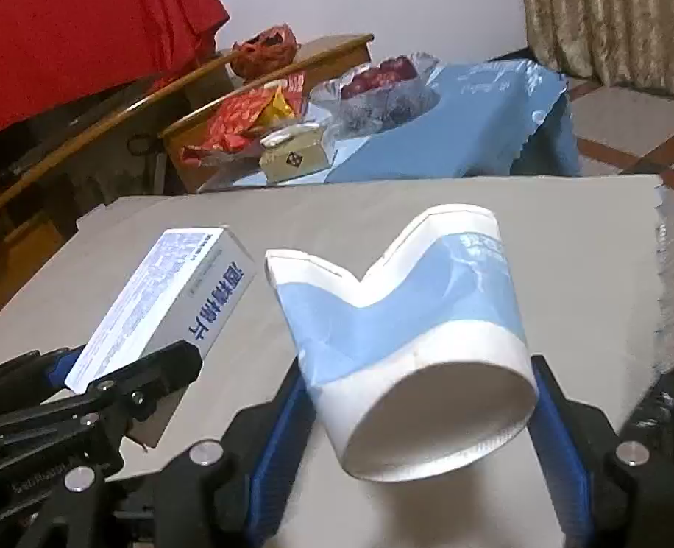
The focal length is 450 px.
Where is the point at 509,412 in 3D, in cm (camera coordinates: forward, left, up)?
(9.7, -4.0, -3.3)

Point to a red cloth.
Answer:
(51, 25)

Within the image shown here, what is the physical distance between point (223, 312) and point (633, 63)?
2.277 m

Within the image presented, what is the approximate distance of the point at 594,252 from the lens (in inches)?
14.89

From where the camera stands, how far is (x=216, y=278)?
0.666 feet

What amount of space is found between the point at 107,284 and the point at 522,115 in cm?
86.1

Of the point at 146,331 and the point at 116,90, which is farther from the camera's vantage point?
the point at 116,90

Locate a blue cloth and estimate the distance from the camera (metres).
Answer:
(463, 128), 0.701 metres

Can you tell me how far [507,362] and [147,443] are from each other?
15.7cm

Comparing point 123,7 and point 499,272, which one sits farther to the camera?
point 123,7

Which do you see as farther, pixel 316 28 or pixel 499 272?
pixel 316 28

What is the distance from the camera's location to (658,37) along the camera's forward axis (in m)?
1.446

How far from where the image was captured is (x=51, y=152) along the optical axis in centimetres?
128.8

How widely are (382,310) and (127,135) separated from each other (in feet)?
5.847

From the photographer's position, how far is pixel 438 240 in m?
0.114

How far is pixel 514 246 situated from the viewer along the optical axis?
0.426 metres

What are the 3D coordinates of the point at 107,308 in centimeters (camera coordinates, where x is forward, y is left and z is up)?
(66.1, 37.2, -5.6)

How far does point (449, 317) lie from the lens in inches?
3.78

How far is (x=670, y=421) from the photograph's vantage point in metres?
0.203
